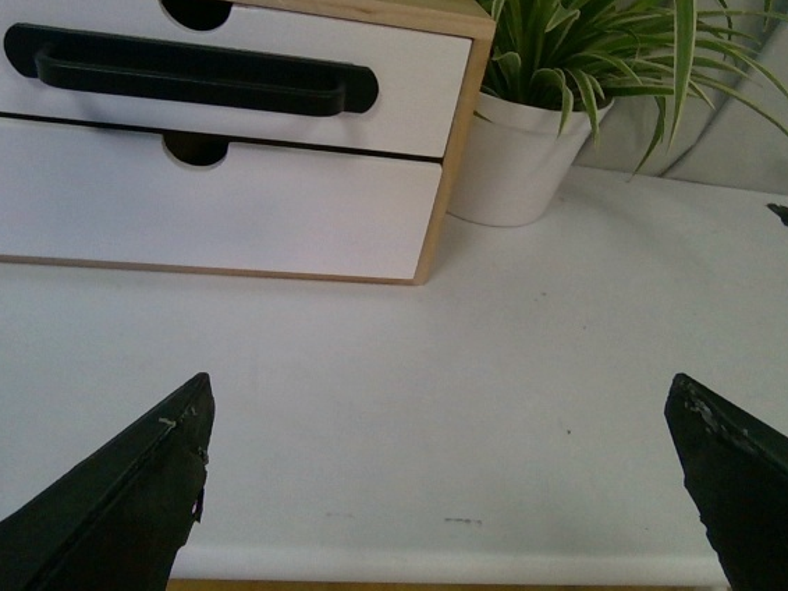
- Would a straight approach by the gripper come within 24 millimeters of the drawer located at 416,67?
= Yes.
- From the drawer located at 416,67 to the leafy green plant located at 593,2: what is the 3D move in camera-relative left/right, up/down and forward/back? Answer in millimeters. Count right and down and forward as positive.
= [+142, -84, +92]
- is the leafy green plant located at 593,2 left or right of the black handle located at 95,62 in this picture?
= right
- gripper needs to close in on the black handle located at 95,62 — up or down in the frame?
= up
